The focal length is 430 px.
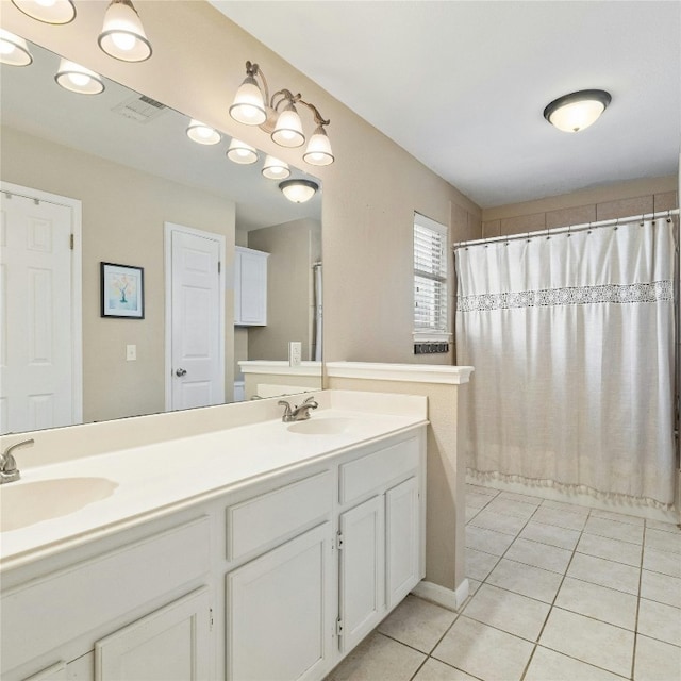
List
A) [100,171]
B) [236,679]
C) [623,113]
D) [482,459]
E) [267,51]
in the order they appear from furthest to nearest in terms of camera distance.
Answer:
1. [482,459]
2. [623,113]
3. [267,51]
4. [100,171]
5. [236,679]

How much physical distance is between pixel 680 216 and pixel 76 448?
345cm

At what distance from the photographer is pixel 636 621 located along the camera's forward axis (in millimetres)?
1764

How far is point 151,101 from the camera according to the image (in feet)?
4.94

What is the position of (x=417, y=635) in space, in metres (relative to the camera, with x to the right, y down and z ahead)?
(0.31, 1.18, 1.70)

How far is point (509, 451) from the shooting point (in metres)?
3.30

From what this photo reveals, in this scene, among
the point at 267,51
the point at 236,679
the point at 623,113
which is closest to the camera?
the point at 236,679

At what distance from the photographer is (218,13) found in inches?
68.2

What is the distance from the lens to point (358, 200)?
254 centimetres

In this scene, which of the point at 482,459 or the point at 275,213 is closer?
the point at 275,213

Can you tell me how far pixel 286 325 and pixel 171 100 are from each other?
1.02 meters

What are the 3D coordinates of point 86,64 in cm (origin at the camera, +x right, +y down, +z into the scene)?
(-80, -87, 135)

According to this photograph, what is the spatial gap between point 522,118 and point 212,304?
7.16ft

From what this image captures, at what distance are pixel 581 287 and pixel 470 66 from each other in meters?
1.72

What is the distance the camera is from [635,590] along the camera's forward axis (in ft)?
6.54

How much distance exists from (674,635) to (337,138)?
8.96 feet

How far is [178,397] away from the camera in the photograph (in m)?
1.59

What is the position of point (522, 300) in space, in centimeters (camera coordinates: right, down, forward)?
(139, -30, 326)

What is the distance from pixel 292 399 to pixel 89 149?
1.27 meters

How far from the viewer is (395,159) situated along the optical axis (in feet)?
9.46

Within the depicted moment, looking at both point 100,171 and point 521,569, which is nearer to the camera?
point 100,171

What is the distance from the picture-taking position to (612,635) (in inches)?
66.2

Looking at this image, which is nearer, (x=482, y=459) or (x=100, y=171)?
(x=100, y=171)
